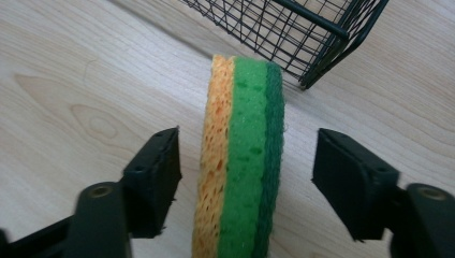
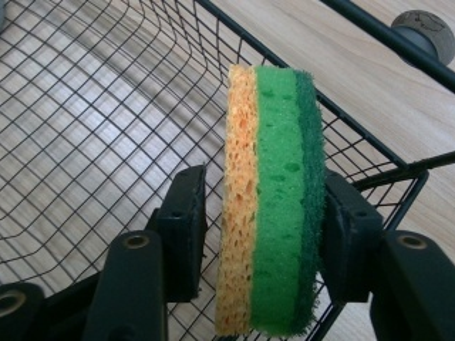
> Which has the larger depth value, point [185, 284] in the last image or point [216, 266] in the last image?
point [216, 266] in the last image
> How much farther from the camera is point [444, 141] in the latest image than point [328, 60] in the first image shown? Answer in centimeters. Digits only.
7.5
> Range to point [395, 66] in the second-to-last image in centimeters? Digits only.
17.7
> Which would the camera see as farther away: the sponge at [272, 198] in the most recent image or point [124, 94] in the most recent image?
point [124, 94] in the most recent image
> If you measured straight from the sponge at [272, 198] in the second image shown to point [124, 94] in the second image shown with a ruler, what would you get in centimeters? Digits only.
14.7
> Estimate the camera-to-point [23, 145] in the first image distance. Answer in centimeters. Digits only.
18.6
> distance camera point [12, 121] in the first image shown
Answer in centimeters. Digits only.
18.9
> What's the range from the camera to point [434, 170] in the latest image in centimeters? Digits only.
19.6
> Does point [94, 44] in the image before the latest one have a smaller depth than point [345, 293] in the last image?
no
